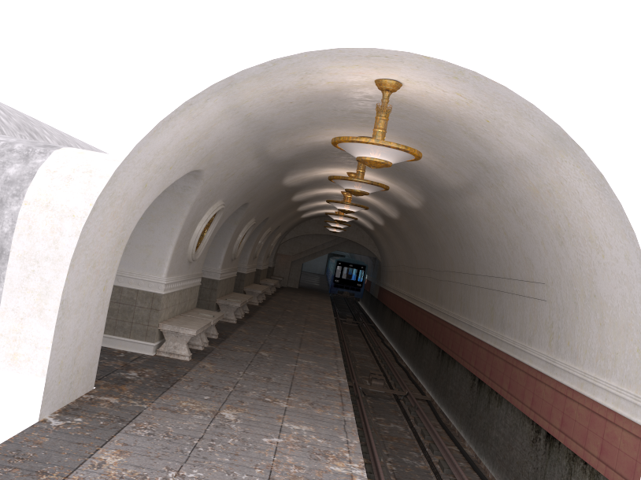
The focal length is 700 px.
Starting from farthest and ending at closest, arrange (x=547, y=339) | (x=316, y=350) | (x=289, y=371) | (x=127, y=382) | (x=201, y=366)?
(x=316, y=350) > (x=289, y=371) > (x=201, y=366) > (x=547, y=339) > (x=127, y=382)

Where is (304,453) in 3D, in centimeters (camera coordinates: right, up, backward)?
(-16, -217, -703)

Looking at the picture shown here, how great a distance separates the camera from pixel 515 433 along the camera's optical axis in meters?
10.5

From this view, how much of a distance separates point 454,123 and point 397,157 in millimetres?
1428

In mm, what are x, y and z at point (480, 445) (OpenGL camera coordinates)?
(2822, -3628, -12285)

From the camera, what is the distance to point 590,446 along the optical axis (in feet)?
25.1

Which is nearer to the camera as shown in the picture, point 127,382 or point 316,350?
point 127,382

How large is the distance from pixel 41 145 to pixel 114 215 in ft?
8.43

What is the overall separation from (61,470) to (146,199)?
3526 mm

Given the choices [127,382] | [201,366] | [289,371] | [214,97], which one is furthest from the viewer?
[289,371]

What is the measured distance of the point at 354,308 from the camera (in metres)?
43.2

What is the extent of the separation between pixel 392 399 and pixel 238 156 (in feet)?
29.1

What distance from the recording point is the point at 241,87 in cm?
708

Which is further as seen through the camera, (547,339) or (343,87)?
(547,339)

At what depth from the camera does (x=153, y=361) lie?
10.3 meters

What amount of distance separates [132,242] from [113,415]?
417 cm

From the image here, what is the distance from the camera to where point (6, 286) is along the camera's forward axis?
8151mm

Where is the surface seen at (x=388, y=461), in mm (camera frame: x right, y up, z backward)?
(1122, -3654, -11457)

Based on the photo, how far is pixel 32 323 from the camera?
813 centimetres

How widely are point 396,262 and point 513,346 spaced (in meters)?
17.2

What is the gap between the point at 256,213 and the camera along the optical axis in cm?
1814

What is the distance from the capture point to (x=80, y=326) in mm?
7223

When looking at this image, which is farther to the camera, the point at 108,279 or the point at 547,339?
the point at 547,339
